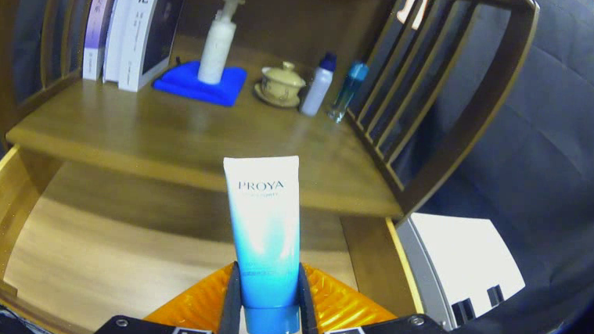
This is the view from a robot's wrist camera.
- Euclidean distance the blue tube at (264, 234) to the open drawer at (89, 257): 264 mm.
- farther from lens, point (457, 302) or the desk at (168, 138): Point (457, 302).
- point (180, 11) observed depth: 359 mm.
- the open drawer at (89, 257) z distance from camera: 216 mm.
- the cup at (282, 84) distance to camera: 405 mm.
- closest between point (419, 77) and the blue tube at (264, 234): The blue tube at (264, 234).
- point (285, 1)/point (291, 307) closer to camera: Point (291, 307).
